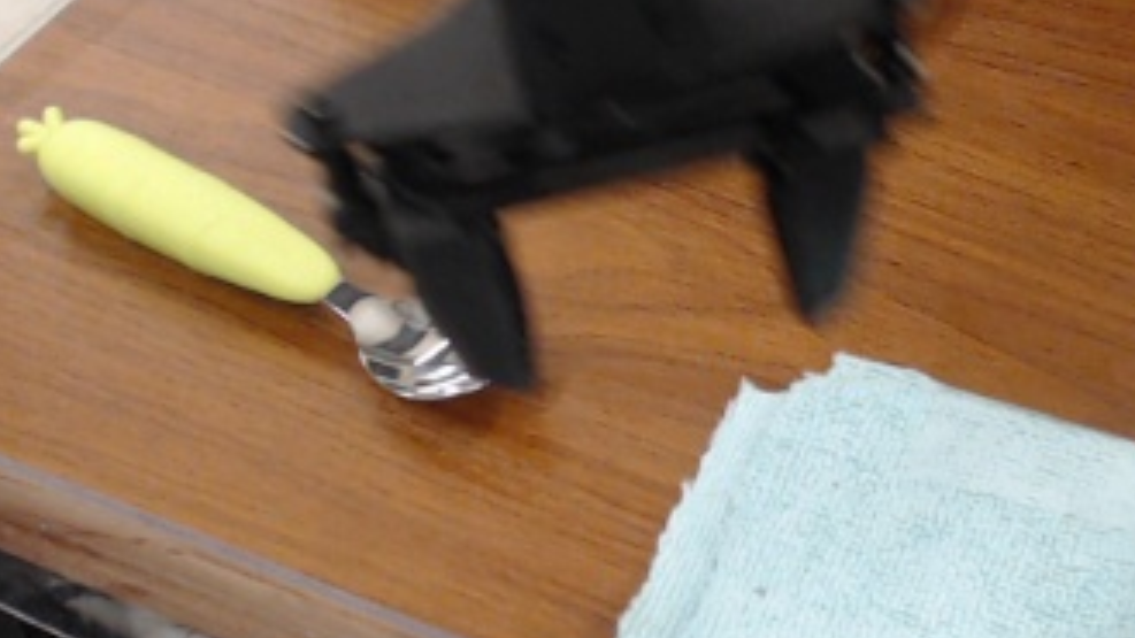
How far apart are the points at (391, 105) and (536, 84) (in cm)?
2.5
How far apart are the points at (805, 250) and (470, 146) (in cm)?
5.9
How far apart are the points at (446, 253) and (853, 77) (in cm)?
7.2
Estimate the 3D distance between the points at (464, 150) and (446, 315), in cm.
2.8
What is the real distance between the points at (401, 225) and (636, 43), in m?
0.05
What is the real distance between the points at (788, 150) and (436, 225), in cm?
5.8
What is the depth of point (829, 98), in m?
0.34
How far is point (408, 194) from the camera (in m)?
0.33
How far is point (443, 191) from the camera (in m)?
0.33
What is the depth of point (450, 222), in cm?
33.2
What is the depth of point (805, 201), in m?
0.35
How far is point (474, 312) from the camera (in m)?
0.35
